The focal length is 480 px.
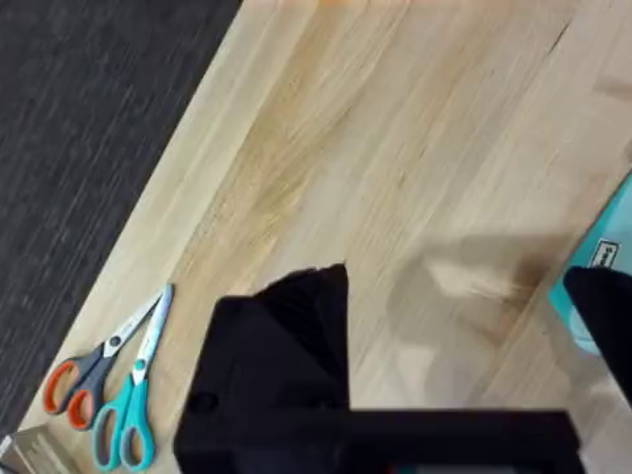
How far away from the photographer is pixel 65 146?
1.890m

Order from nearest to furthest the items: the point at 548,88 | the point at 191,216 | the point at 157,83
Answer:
the point at 548,88 < the point at 191,216 < the point at 157,83

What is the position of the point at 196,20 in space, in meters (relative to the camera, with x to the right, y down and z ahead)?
(-0.412, -0.754, 1.711)

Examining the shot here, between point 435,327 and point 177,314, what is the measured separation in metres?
0.275

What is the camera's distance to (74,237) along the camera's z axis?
6.081 ft

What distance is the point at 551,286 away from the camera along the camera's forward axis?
0.373m

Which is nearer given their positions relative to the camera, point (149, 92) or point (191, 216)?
point (191, 216)

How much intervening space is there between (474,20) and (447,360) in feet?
0.986

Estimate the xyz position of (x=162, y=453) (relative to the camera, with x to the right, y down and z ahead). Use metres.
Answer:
(-0.159, 0.226, 0.510)

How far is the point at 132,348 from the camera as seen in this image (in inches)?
21.14

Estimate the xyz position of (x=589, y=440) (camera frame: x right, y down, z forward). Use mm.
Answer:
(208, 155, 350)

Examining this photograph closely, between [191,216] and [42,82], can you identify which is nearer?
[191,216]

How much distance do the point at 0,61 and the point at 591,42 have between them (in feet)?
7.738

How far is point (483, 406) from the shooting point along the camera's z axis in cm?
38.5

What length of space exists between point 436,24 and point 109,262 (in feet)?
1.413

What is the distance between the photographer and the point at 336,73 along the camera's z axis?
47.3cm

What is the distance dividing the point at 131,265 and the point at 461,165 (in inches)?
14.75

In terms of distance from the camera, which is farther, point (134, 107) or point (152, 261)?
point (134, 107)

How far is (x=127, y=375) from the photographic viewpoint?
0.536m

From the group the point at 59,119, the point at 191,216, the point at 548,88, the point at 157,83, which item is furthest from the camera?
the point at 59,119

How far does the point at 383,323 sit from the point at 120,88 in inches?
66.83

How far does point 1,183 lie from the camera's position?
2.010 m

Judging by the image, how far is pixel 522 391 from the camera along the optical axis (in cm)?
37.4
